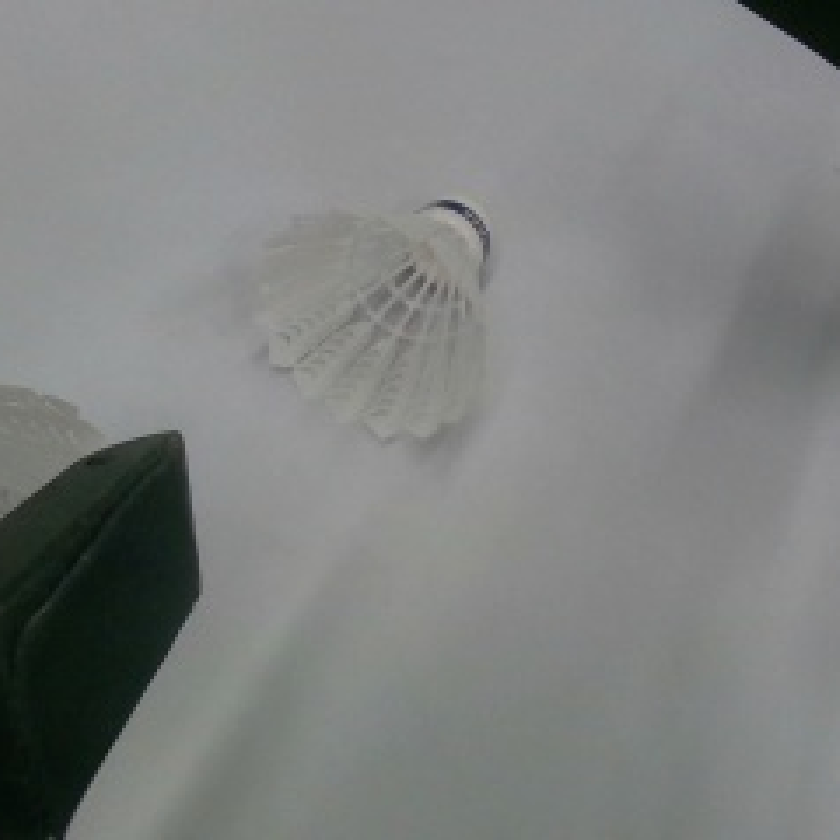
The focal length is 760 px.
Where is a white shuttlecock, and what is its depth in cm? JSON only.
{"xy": [386, 316], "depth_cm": 23.0}
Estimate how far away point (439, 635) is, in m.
0.189
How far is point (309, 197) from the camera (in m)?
0.244
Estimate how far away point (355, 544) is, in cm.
19.3
